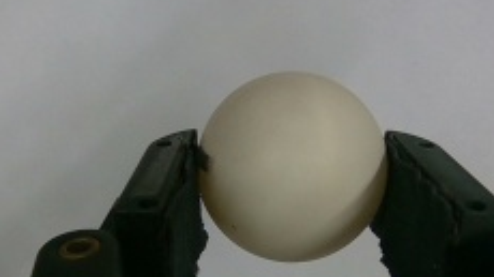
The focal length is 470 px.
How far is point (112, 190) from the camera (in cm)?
24.4
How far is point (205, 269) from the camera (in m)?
0.24
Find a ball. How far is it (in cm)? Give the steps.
Pixel: (280, 211)
Edge pixels: (202, 167), (385, 167)
Apparent span = 385 − 202 = 183 px
Real span ≈ 3.8 cm
Depth = focal length × real span / apparent span = 470 × 3.8 / 183 = 9.8 cm
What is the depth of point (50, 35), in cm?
25.6
